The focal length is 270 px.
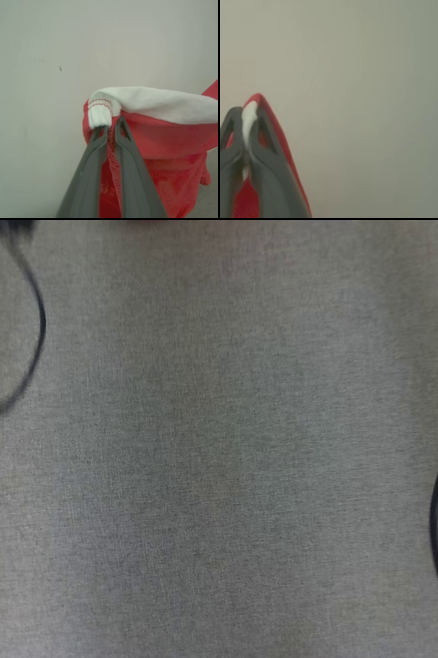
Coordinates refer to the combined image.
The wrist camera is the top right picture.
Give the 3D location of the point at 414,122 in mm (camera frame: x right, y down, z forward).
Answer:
(104, 17, 377)

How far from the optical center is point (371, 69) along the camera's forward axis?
0.348 meters

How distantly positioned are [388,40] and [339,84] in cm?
7.8

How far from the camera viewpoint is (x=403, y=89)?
0.353 m

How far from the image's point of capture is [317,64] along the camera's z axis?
34.3 centimetres

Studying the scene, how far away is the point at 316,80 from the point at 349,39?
2.56 inches

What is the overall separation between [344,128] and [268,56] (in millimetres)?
143

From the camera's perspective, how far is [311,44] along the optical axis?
1.120 ft

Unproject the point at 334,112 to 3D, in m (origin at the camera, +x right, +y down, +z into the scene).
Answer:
(0.006, 0.005, 0.368)

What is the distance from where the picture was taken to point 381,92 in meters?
0.356

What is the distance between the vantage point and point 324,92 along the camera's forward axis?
0.351 meters

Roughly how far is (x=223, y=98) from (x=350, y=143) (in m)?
0.189

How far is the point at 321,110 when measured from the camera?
36.3 cm

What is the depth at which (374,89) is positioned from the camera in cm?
35.4

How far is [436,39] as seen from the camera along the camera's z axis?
13.52 inches

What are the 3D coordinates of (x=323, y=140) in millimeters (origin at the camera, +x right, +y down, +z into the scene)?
(-9, 45, 390)

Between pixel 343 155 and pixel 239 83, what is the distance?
0.181m
